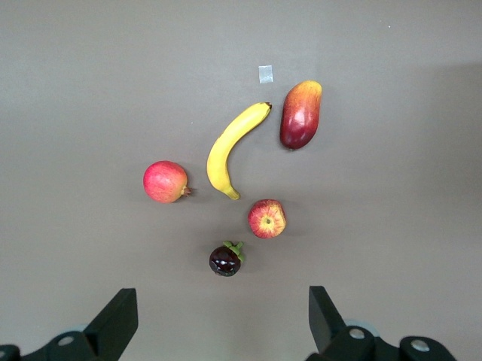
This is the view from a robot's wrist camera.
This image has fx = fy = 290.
Prompt: you're the gripper. is the banana @ (257, 113) less than 190 millimetres from your fingertips? Return JSON.
Response: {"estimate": false}

Prompt: Is the apple @ (266, 218) on the left or right of the gripper as seen in the photo? Return JSON.
Response: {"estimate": "right"}

Prompt: Compute the depth of the apple @ (266, 218) in camera coordinates. [millimeters] Return JSON.
Response: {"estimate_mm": 519}

